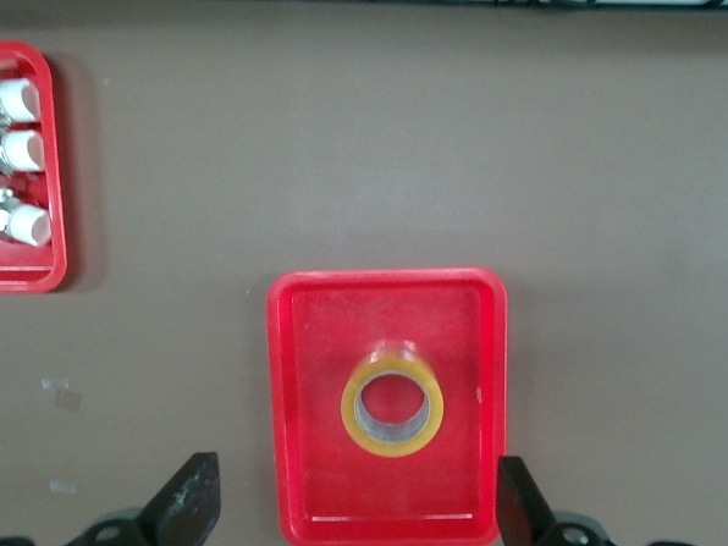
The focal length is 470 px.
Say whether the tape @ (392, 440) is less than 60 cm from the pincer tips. Yep
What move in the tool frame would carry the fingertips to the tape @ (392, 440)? Right: 1.3 cm, down: 14.3 cm, forward: 34.8 cm
